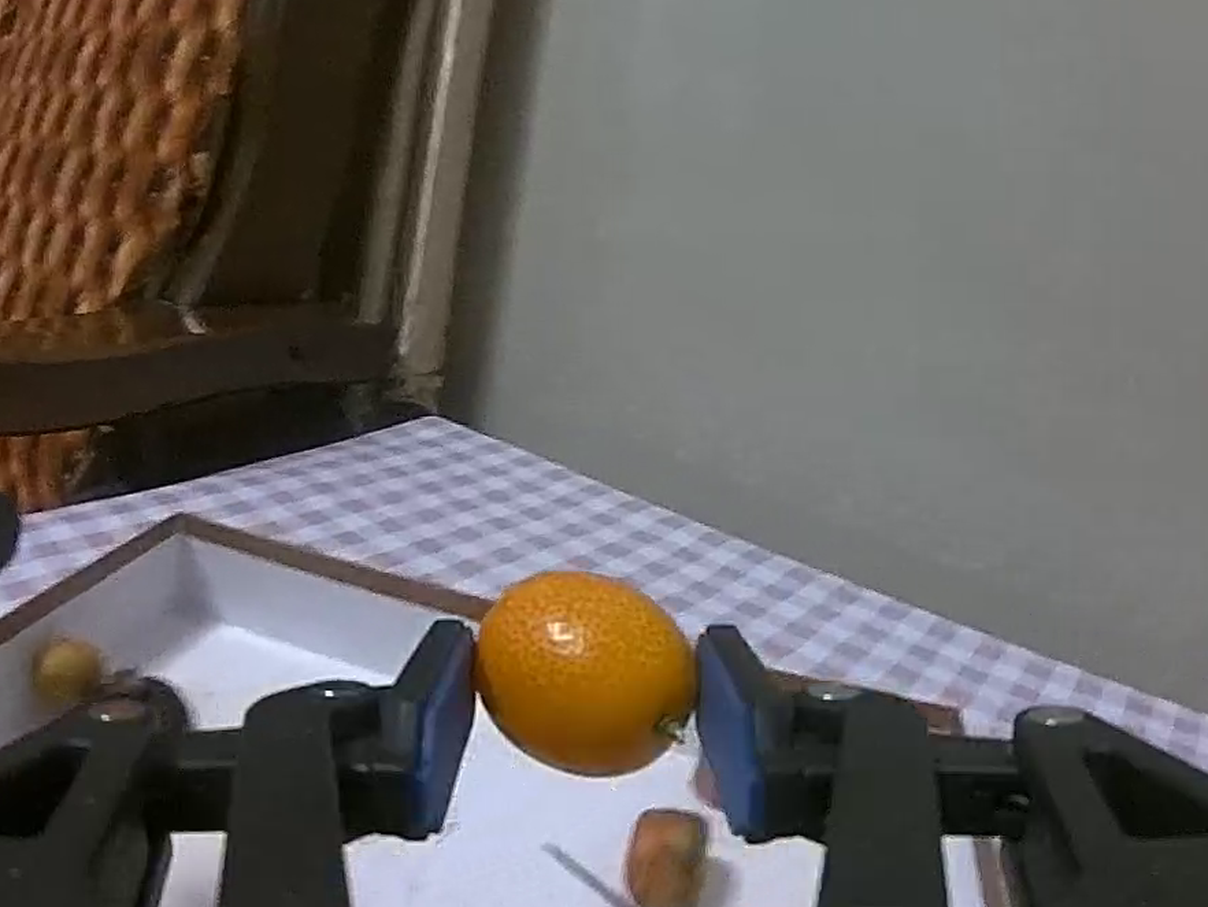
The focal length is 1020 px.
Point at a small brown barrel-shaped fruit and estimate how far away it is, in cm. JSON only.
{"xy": [667, 844], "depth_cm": 29.1}
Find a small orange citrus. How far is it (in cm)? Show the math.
Pixel: (584, 672)
Edges: (527, 751), (637, 592)
Apparent size = sqrt((637 - 527)^2 + (751 - 592)^2) = 193 px
Real size: about 2.8 cm
Depth = focal length * real size / apparent size = 1020 * 2.8 / 193 = 14.8 cm
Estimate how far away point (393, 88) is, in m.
0.728
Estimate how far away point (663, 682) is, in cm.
13.8
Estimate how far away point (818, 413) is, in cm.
63.3
